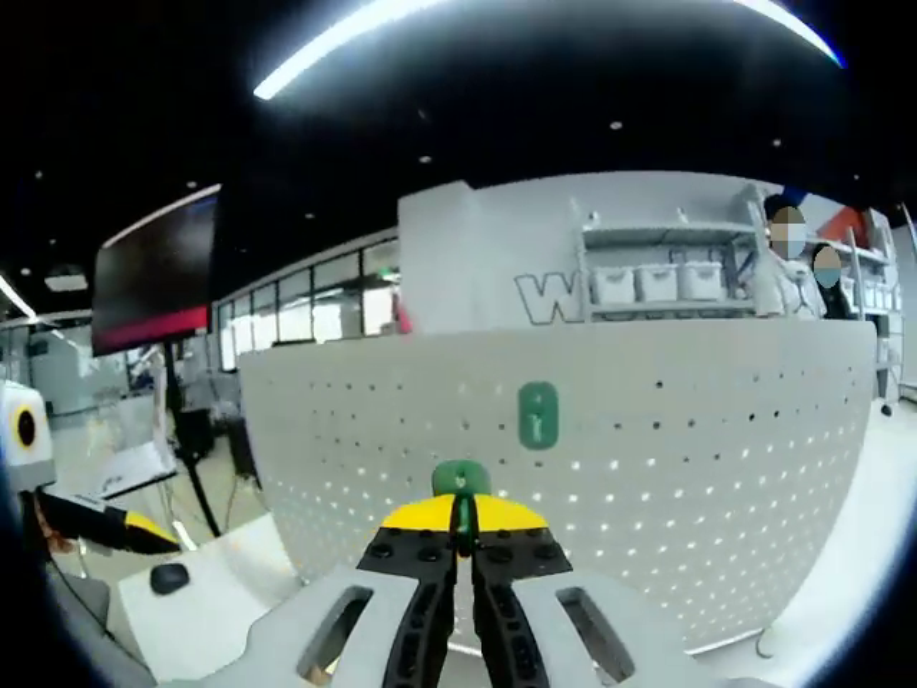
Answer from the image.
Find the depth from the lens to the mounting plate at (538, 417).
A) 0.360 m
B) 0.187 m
B
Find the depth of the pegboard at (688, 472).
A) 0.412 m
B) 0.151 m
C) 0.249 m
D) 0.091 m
B
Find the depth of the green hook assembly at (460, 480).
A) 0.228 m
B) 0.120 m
B
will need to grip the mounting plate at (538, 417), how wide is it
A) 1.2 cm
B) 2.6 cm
B
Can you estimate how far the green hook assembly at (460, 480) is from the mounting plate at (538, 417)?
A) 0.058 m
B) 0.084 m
B
